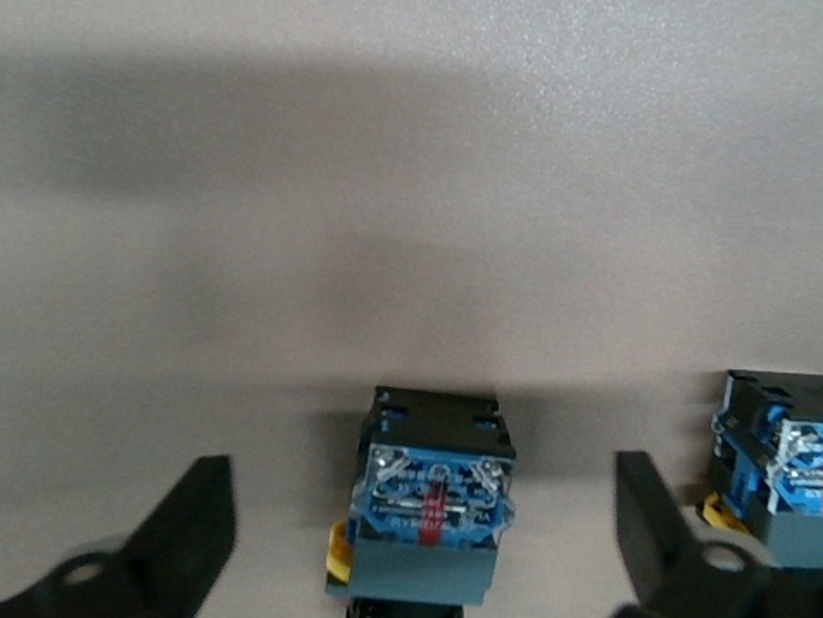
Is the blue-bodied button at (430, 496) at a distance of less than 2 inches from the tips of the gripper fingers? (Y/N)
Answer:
Y
